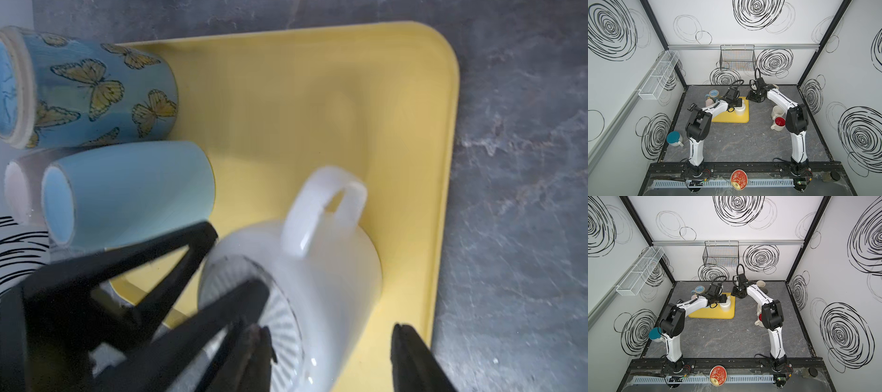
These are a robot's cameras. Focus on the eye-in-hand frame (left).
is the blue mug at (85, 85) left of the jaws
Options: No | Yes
Yes
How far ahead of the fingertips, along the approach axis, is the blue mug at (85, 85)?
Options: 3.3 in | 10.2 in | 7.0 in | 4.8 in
7.0 in
